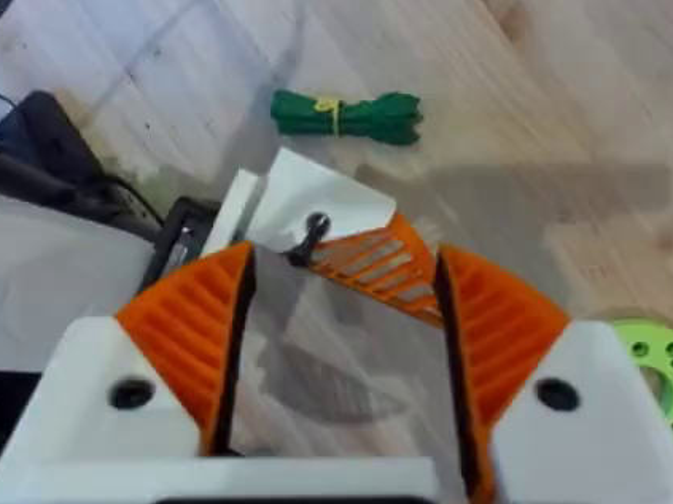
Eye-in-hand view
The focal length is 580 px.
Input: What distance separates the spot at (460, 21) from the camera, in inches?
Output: 15 in.
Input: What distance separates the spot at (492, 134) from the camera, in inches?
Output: 15 in.
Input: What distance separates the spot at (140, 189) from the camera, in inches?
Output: 17 in.
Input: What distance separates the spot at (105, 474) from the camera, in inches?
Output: 4 in.
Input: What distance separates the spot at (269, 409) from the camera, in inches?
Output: 17 in.
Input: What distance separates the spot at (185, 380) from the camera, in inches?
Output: 5 in.
